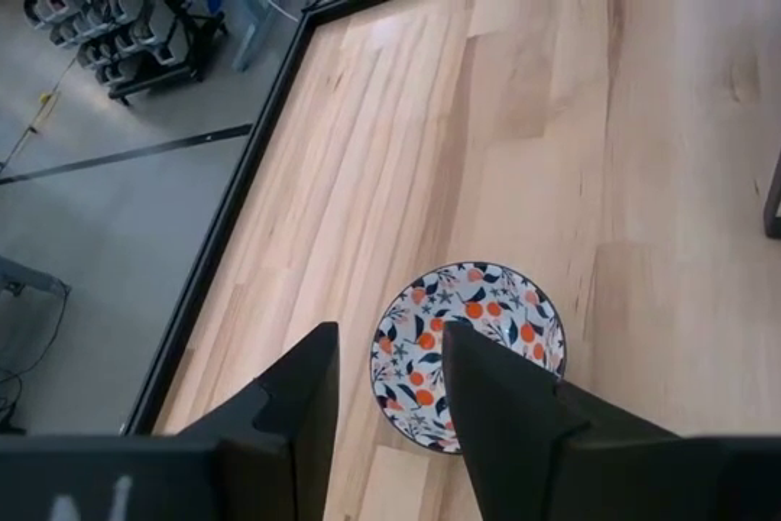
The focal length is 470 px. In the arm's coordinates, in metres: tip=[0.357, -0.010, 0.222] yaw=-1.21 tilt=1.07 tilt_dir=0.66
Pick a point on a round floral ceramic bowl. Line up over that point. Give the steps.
Round floral ceramic bowl: at (478, 294)
Where the gripper would land: (555, 507)
Gap right in the picture ≈ -0.013 m
Gap up in the picture ≈ 0.126 m
Picture right, in the arm's axes = (cos(yaw), sin(yaw)) = (cos(-1.21), sin(-1.21)) = (0.353, -0.936)
Picture up, in the arm's axes = (-sin(yaw), cos(yaw)) = (0.936, 0.353)
Move = gap right * picture right + gap up * picture up = -0.013 * (0.353, -0.936) + 0.126 * (0.936, 0.353) = (0.113, 0.057) m
New position = tip + move = (0.357, -0.010) + (0.113, 0.057) = (0.470, 0.047) m
Length of the move = sqrt(0.113^2 + 0.057^2) = 0.127 m
Lined up to begin with (within 0.02 m)? 0.127 >= 0.02, so no
